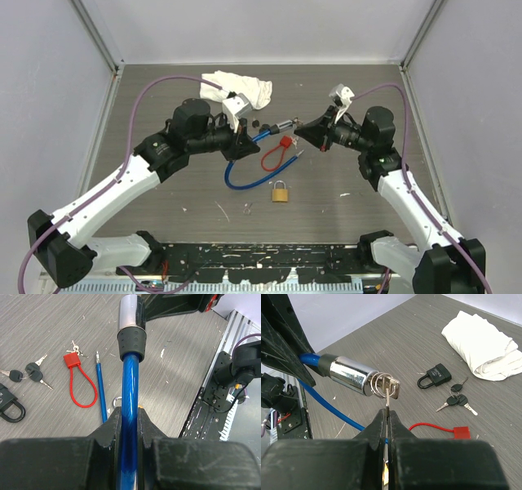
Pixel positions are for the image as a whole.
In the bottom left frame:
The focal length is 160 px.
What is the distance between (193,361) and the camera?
0.498 meters

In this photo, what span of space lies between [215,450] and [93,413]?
1.213 feet

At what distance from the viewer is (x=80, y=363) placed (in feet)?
1.323

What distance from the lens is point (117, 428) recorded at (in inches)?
3.70

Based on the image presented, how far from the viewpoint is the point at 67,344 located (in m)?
0.415

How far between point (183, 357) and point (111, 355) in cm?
22.3

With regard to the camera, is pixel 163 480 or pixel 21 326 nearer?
pixel 163 480

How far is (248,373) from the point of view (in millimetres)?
368

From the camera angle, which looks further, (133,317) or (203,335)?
(203,335)

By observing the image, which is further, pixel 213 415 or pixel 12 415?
pixel 213 415

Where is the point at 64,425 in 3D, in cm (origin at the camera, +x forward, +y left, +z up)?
(36.3, 15.1, -7.4)

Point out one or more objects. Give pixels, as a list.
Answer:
- blue cable lock (129,383)

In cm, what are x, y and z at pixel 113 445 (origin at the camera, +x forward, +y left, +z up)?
(7.1, 0.8, -2.3)

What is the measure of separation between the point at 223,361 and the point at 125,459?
52.8cm

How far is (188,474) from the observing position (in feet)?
0.100

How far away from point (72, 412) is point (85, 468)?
362mm

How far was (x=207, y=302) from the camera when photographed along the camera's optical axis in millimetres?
181

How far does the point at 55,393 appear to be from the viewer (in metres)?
0.377
